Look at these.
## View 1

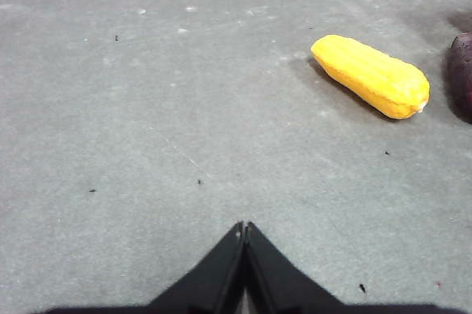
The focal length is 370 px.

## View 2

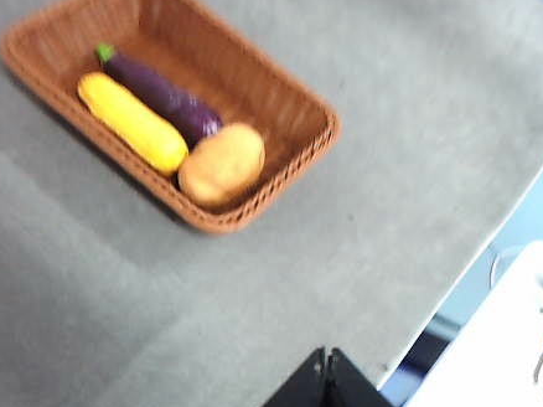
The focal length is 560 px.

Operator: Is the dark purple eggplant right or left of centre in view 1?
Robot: right
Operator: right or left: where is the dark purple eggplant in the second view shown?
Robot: left
